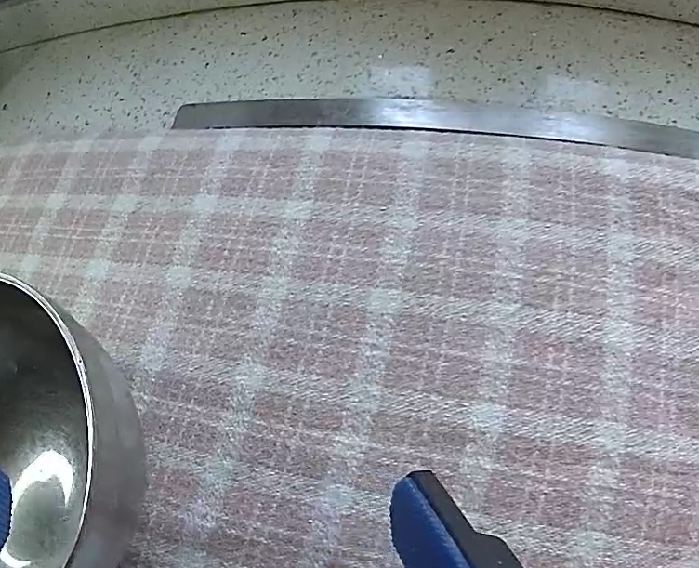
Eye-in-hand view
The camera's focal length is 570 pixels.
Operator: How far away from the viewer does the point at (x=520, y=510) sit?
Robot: 18.7 cm
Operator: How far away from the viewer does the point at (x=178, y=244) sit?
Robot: 25.8 cm
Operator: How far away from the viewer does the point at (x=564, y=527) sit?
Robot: 18.1 cm
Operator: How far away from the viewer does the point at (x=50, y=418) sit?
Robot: 19.3 cm
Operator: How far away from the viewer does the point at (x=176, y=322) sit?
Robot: 24.2 cm
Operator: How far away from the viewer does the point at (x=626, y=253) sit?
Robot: 22.1 cm
